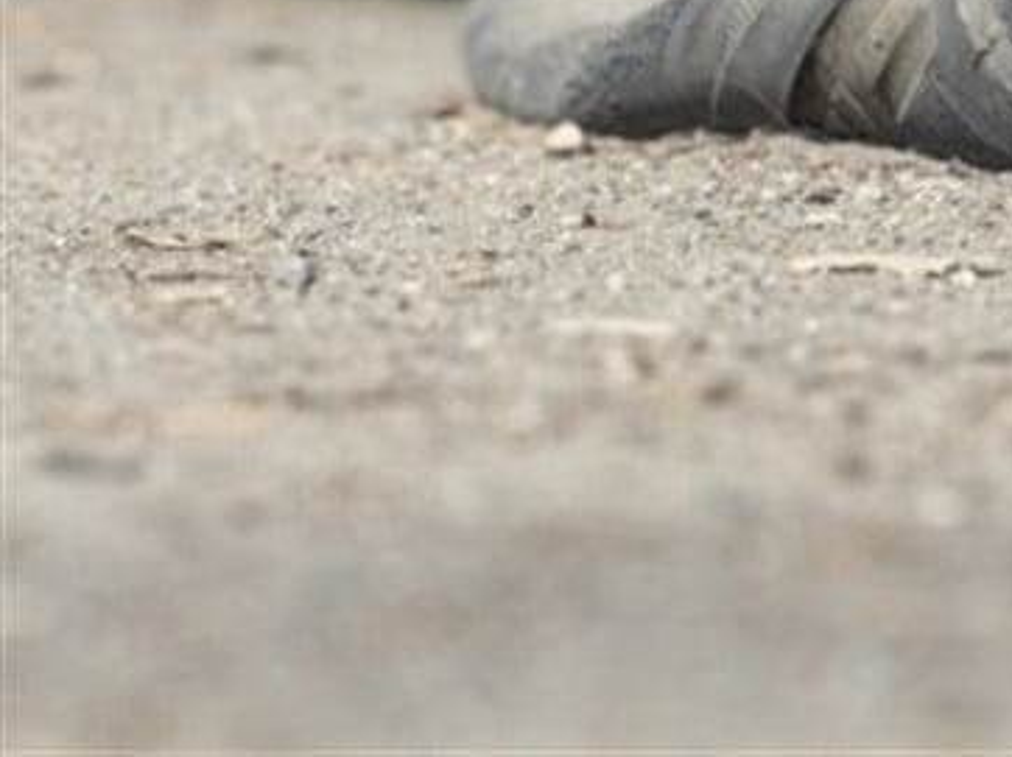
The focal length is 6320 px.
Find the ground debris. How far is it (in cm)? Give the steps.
Location: (895, 263)
Endpoints: (789, 263), (999, 266)
Size in the image = √((999 - 789)² + (266 - 263)²) = 210 px
Actual size ≈ 3.0 cm
Distance from the camera = focal length × actual size / size in the image = 6320 × 3.0 / 210 = 90.3 cm
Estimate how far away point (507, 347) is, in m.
0.837
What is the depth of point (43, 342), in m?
0.856
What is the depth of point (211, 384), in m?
0.820
